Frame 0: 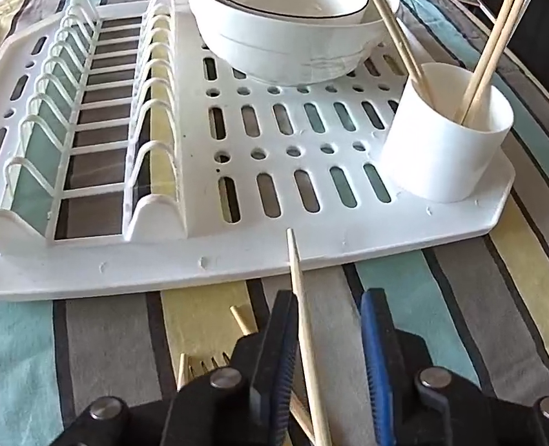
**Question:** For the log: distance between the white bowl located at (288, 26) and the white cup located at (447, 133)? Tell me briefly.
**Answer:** Looks like 0.108 m.

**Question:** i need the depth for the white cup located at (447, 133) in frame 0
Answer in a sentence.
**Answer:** The depth is 0.190 m.

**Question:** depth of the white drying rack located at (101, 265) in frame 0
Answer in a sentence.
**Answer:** It's 0.183 m away.

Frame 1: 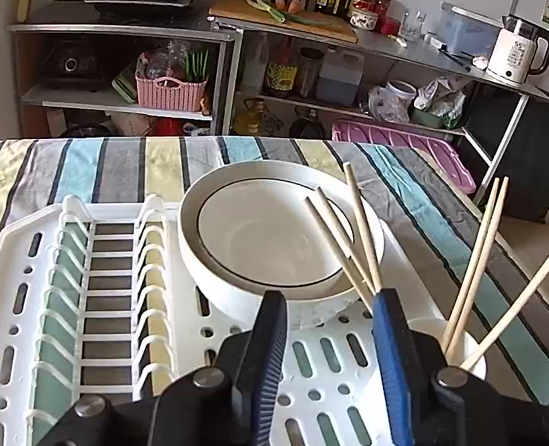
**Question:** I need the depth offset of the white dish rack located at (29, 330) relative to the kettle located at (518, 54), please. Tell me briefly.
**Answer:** About -0.787 m.

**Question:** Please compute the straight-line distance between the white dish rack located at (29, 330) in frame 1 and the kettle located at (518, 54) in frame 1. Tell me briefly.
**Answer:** Roughly 1.416 m.

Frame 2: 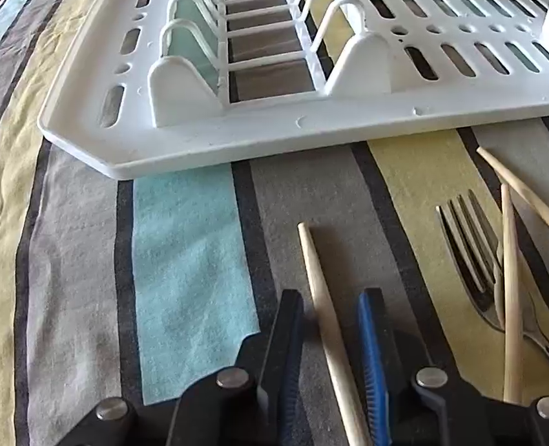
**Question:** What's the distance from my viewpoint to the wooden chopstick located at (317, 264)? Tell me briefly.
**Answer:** Depth: 0.137 m.

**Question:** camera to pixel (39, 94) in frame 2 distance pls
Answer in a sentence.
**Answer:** Pixel (39, 94) in frame 2 sits about 0.213 m away.

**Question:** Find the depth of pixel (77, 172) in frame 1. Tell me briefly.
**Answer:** Approximately 0.419 m.

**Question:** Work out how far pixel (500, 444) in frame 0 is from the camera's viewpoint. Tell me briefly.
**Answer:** 0.059 m.

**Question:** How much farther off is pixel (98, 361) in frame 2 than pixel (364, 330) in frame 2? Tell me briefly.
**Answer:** By about 0.022 m.

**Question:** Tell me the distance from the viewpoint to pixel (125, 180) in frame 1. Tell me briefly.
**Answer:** About 0.423 m from the camera.

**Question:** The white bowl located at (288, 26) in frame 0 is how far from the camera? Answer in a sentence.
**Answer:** It's roughly 0.208 m from the lens.

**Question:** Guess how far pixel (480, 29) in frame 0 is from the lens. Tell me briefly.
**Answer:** Approximately 0.431 m.

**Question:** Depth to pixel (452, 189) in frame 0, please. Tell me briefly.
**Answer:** Somewhere near 0.221 m.

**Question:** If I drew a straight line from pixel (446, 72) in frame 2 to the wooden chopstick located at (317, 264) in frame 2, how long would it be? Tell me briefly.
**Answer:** ~0.122 m

